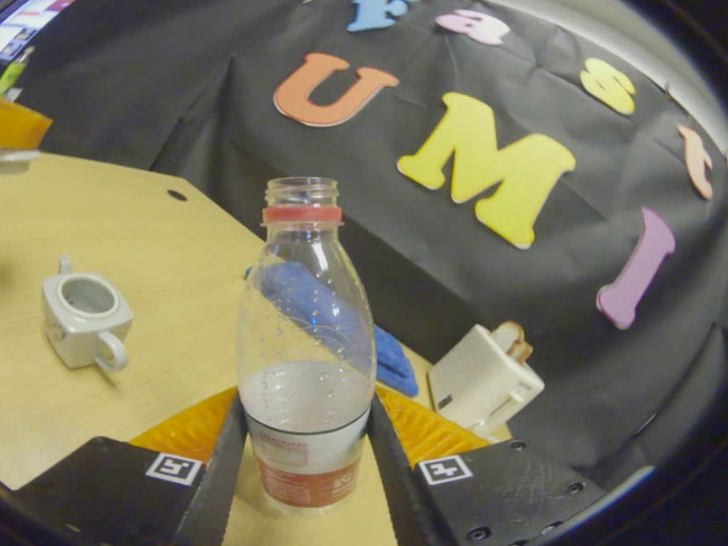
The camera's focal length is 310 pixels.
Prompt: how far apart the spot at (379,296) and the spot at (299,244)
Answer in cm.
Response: It's about 59.7 centimeters.

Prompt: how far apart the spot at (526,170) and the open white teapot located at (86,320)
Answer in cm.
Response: It's about 80.1 centimeters.

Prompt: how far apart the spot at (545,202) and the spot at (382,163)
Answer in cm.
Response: It's about 40.7 centimeters.

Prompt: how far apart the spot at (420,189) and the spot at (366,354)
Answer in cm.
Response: It's about 60.8 centimeters.

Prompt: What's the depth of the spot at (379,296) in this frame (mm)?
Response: Around 696 millimeters.

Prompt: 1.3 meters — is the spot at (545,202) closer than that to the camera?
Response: Yes

